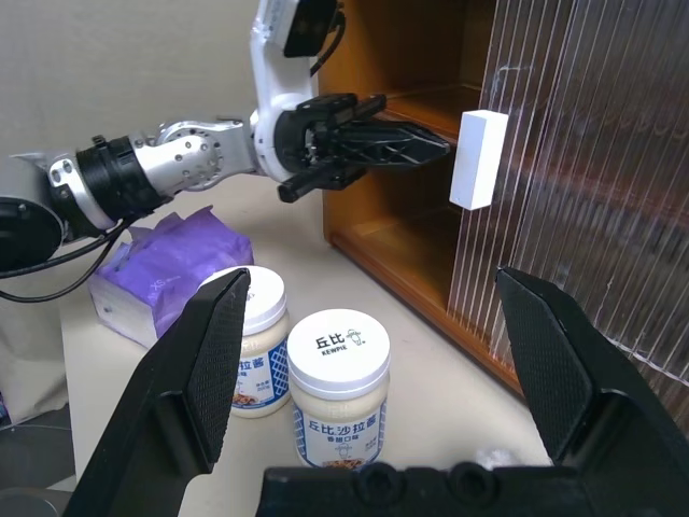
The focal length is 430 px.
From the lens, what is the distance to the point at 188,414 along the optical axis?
0.228 feet

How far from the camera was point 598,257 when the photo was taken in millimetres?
226

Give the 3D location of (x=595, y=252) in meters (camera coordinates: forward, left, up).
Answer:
(0.225, -0.137, 0.003)

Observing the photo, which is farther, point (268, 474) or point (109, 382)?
point (109, 382)

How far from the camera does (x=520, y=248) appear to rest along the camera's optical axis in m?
0.26

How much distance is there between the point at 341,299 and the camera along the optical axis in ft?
1.30

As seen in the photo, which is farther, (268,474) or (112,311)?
(112,311)

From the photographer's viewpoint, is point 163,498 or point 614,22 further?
point 614,22

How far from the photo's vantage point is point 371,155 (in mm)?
262

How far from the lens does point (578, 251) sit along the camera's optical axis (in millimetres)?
233

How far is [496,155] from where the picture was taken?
24.5 centimetres

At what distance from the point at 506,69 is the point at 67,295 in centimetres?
41.6

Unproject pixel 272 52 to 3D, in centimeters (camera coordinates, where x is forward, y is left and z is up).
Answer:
(26.6, 4.2, 12.9)

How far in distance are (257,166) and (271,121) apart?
4.4cm

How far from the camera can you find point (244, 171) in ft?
1.09

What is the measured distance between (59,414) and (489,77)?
1308 millimetres

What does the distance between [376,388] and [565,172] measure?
5.97 inches

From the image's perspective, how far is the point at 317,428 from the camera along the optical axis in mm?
226

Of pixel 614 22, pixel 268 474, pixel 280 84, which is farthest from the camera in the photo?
pixel 280 84

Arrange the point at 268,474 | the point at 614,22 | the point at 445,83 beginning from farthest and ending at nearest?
the point at 445,83
the point at 614,22
the point at 268,474

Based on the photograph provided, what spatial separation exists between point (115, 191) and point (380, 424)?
23.4cm

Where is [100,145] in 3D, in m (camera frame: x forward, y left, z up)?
(0.293, 0.166, 0.078)

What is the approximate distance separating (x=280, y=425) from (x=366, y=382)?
10.5 cm
